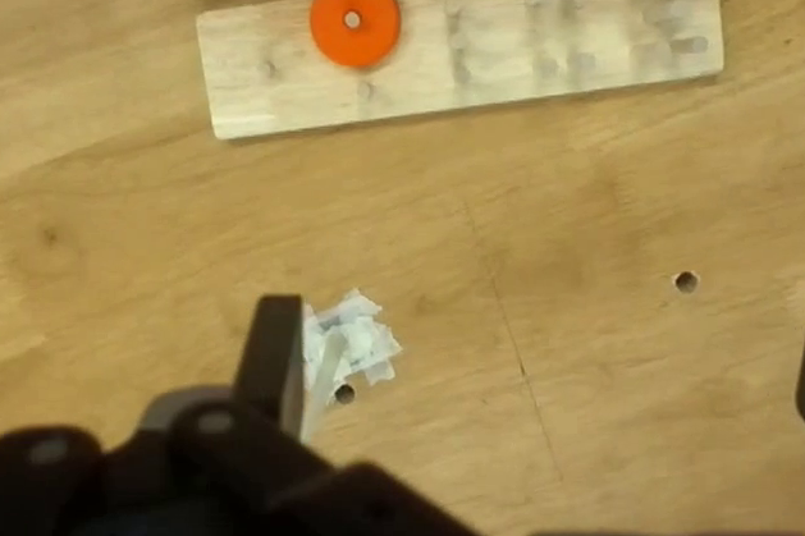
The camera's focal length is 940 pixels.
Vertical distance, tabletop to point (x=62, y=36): 0.0 centimetres
